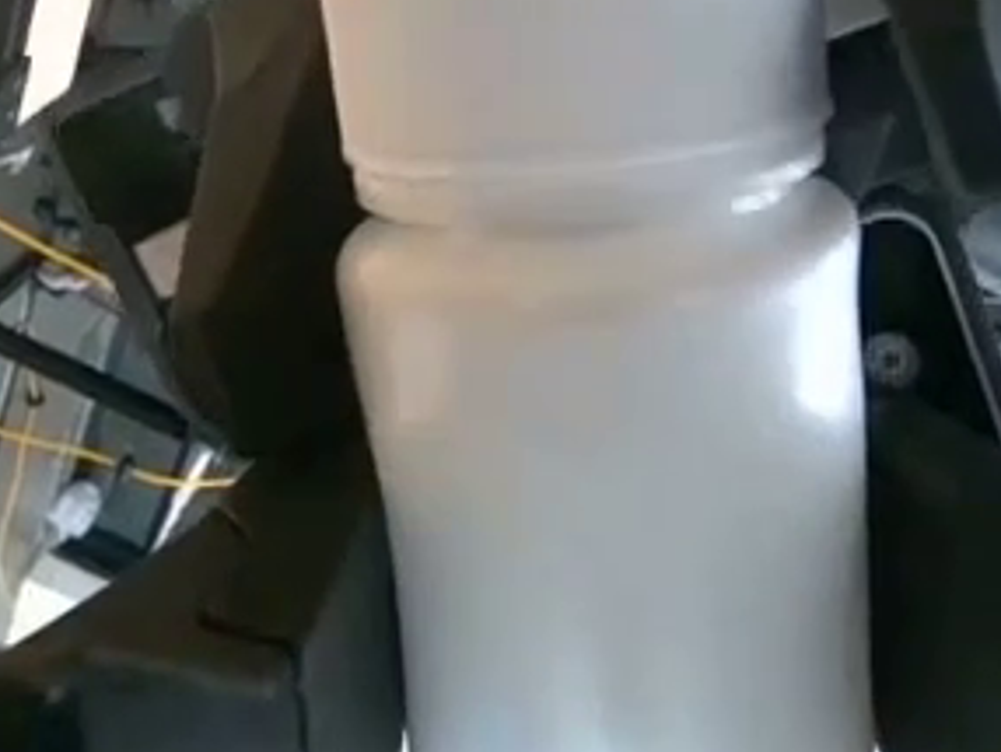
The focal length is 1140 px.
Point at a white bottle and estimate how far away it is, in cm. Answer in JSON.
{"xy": [596, 278], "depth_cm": 7.1}
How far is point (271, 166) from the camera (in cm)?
9.3
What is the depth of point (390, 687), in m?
0.082
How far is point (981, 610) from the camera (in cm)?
7.1
